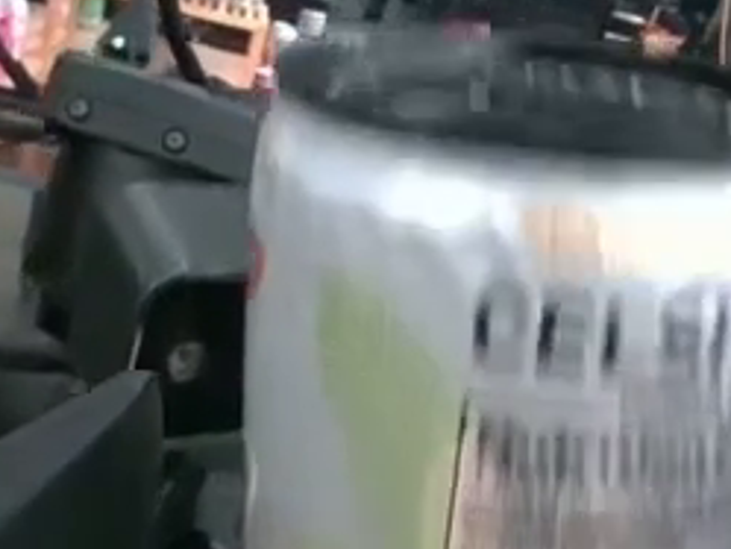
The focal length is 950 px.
**Question:** Of pixel x=280, y=509 and pixel x=86, y=98, which has the smaller depth?
**Answer:** pixel x=280, y=509

**Question:** depth from camera for pixel x=524, y=268
Use mm.
**Answer:** 72

**Question:** Is it pixel x=280, y=227 or pixel x=104, y=4 that's closer to the camera?
**Answer:** pixel x=280, y=227

**Question:** Pixel x=700, y=306: less than 200 mm from camera? Write 1 for yes and 0 for no.
**Answer:** 1

**Question:** Work out how far pixel x=659, y=391 is from the camera's viewpoint. Use mm.
**Answer:** 75

**Question:** I need the actual distance from pixel x=524, y=268 to pixel x=104, y=4, not the on-screen one. Use mm.
**Answer:** 1894

